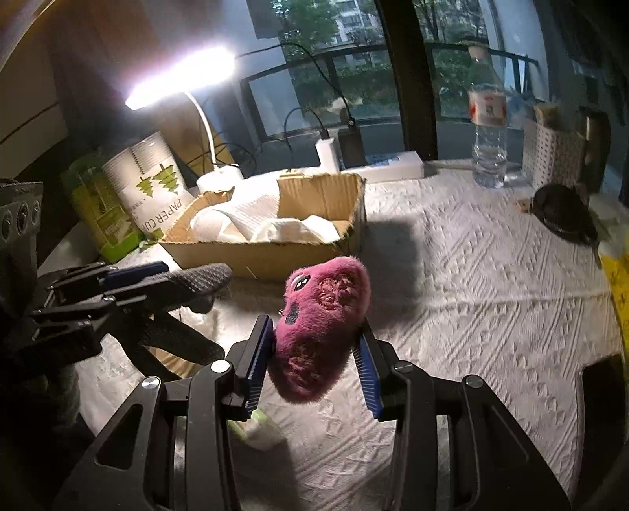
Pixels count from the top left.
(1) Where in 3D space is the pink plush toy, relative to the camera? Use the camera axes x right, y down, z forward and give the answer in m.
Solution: (0.007, 0.018, 0.109)
